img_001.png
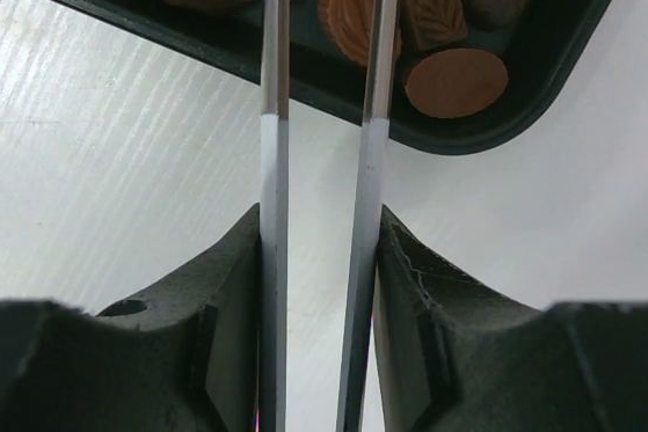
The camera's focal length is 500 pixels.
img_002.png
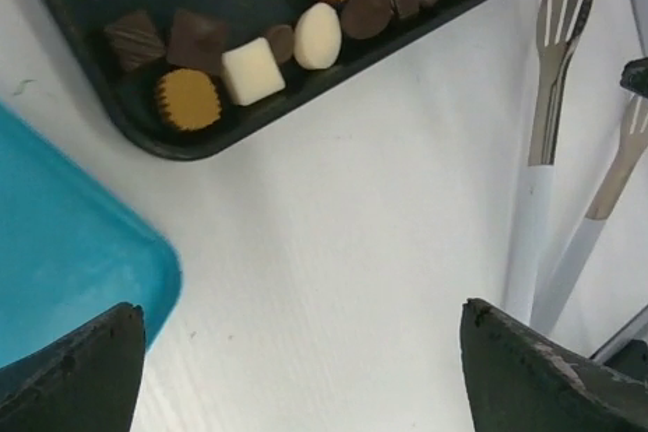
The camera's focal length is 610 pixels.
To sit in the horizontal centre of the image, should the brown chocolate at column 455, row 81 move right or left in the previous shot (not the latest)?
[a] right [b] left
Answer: b
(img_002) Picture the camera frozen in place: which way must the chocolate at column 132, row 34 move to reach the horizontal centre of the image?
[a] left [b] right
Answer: b
